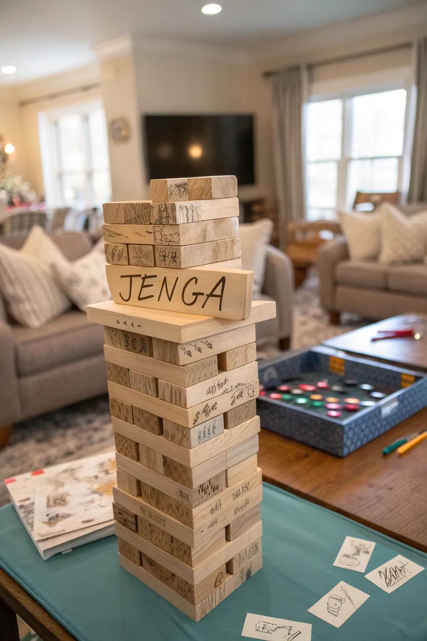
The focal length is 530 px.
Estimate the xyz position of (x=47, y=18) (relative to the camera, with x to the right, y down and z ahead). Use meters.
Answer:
(-1.51, -2.75, 4.86)

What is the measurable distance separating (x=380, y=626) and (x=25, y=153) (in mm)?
9221

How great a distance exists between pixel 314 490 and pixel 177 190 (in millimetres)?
743

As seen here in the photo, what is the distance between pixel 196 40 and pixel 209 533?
6.05 m

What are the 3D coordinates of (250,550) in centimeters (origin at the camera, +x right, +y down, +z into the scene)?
(6, 39, 91)

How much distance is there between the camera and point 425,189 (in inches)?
204

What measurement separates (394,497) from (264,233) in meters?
2.27

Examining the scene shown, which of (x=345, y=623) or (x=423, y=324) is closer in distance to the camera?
(x=345, y=623)

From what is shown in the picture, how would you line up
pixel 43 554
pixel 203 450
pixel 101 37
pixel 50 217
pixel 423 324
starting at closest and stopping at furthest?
pixel 203 450
pixel 43 554
pixel 423 324
pixel 101 37
pixel 50 217

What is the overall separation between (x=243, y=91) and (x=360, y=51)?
163cm

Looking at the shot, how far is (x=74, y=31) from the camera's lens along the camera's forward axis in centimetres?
537

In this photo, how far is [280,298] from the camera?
3299 mm

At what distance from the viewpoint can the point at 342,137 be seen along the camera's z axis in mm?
5977

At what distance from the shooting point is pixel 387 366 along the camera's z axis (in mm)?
1724

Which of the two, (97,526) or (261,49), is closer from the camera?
(97,526)

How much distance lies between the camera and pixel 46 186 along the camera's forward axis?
28.2 ft

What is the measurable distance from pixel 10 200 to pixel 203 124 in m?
3.65

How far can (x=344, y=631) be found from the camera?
0.81 metres

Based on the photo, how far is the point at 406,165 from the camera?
530 cm

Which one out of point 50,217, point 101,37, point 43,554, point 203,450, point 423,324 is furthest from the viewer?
point 50,217

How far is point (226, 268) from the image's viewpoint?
803mm

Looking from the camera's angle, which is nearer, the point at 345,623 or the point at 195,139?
the point at 345,623

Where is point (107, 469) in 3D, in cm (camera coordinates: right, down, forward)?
(-25, 35, 127)
